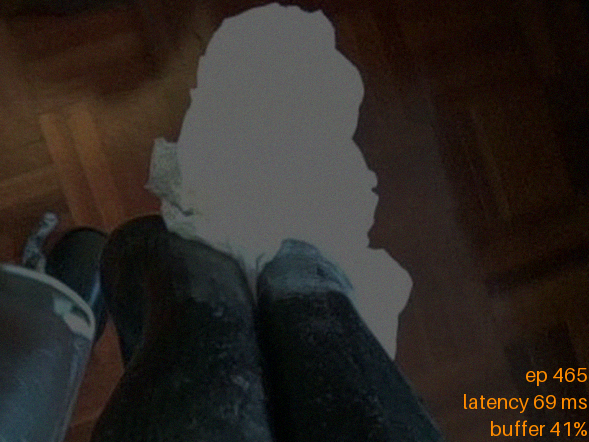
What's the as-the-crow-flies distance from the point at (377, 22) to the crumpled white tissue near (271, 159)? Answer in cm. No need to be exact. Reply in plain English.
The distance is about 63 centimeters.

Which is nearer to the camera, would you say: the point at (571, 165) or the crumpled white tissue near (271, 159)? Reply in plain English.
I'd say the crumpled white tissue near (271, 159).

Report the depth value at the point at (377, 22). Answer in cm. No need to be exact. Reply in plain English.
Estimated at 69 centimeters.

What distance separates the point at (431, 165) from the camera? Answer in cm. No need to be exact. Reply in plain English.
I'd estimate 71 centimeters.

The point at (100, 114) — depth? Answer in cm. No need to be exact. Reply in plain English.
That's 64 centimeters.

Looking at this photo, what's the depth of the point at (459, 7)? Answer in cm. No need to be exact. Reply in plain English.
Looks like 70 centimeters.

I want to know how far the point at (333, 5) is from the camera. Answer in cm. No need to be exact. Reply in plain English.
The point at (333, 5) sits about 68 centimeters away.

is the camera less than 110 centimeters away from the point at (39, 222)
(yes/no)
Yes.

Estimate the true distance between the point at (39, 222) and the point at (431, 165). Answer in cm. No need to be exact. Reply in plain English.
About 40 centimeters.

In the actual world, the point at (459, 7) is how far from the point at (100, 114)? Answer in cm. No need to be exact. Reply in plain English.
Straight line: 38 centimeters.

